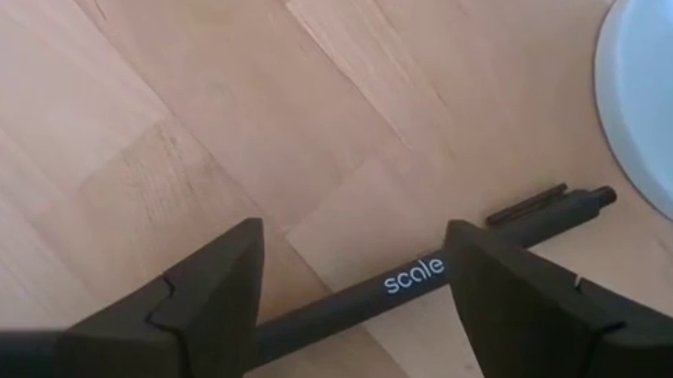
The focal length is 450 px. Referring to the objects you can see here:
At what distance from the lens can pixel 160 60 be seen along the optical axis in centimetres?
12.7

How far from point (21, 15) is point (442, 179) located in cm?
13.1

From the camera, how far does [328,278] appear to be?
0.428ft

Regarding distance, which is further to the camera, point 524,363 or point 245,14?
point 245,14

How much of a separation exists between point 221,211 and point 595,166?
123 mm

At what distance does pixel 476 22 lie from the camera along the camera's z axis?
15.0 centimetres

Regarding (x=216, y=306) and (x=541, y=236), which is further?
(x=541, y=236)

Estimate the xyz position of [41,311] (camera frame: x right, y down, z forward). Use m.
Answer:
(-0.076, 0.032, 0.114)

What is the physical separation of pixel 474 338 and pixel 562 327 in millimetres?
29

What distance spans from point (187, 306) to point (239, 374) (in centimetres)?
2.9

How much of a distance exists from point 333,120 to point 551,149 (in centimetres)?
7.4

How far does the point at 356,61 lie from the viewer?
14.0 cm

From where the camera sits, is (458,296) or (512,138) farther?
(512,138)

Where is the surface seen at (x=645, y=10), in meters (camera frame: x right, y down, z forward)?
(0.106, -0.061, 0.155)

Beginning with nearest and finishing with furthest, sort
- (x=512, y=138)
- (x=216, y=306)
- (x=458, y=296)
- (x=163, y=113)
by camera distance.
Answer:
(x=216, y=306) → (x=458, y=296) → (x=163, y=113) → (x=512, y=138)

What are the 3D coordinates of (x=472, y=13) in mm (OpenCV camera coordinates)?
(46, -59, 150)

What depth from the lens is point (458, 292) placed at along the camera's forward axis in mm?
101

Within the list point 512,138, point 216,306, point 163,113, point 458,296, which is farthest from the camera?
point 512,138

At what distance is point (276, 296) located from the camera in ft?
0.416

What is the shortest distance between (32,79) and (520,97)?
14.8 cm

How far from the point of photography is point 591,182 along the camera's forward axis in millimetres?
152

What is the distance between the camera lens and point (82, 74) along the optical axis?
12.2cm

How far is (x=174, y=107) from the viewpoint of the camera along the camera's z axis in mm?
126
